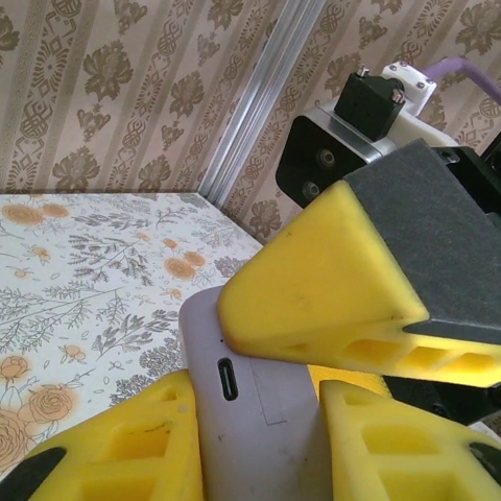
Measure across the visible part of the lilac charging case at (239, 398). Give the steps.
True size ≈ 2.3 cm
Edge pixels: (197, 406), (313, 386)
Size in pixels = sqrt((313 - 197)^2 + (406 - 386)^2) = 118 px
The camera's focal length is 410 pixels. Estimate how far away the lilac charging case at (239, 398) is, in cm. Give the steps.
Depth = focal length * true size / size in pixels = 410 * 2.3 / 118 = 8.0 cm
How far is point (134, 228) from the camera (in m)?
0.529
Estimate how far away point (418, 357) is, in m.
0.084
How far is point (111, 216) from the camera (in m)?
0.526
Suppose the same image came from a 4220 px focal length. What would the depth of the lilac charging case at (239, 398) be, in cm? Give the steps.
Depth = focal length * true size / size in pixels = 4220 * 2.3 / 118 = 82.3 cm
